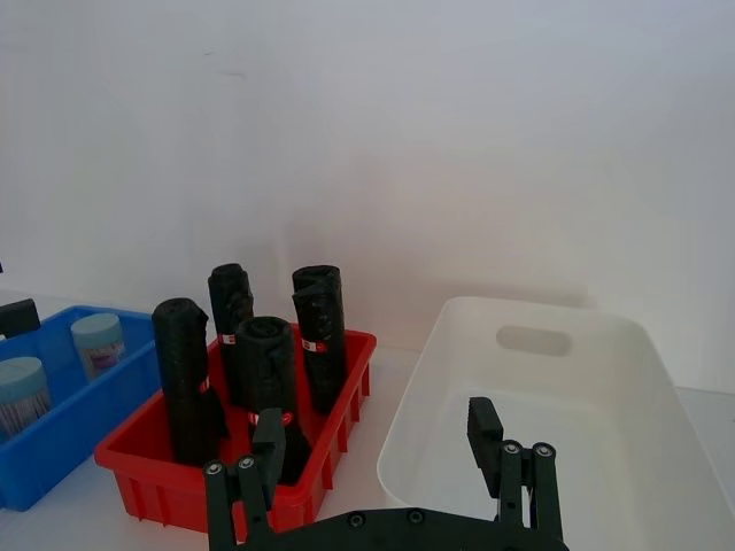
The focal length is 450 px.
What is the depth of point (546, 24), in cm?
44.5
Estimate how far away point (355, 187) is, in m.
0.563
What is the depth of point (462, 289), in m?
0.572
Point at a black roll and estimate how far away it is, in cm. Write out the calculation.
Position in the image: (317, 284)
Edges: (302, 341), (343, 338)
Apparent size = √((343 - 302)² + (341 - 338)²) = 41 px
Real size ≈ 4.2 cm
Depth = focal length · real size / apparent size = 450 · 4.2 / 41 = 46.1 cm
